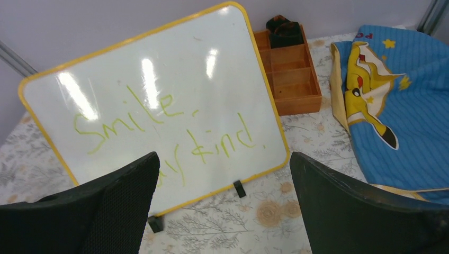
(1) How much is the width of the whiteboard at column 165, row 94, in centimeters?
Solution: 34.4
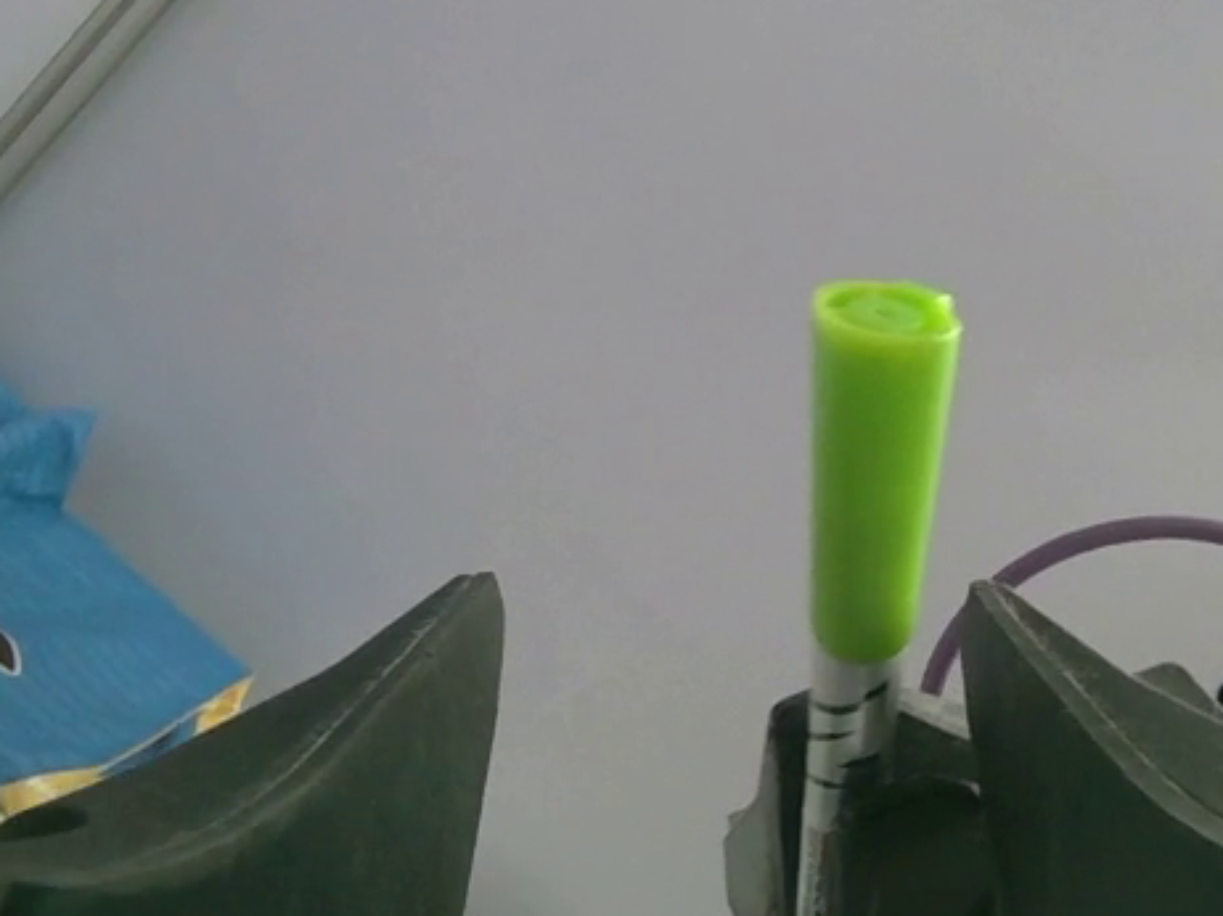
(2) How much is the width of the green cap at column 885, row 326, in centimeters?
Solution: 1.1
